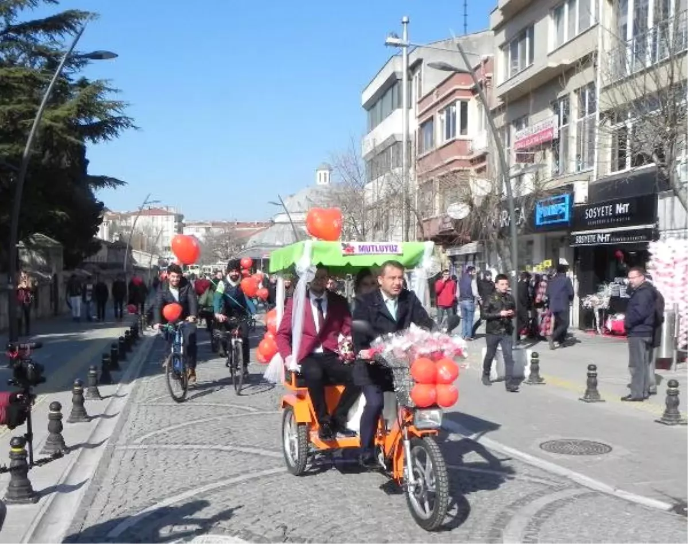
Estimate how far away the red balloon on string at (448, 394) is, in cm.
567.2
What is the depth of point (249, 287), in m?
14.32
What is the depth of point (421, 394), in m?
5.65
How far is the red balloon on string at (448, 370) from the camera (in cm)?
568.4
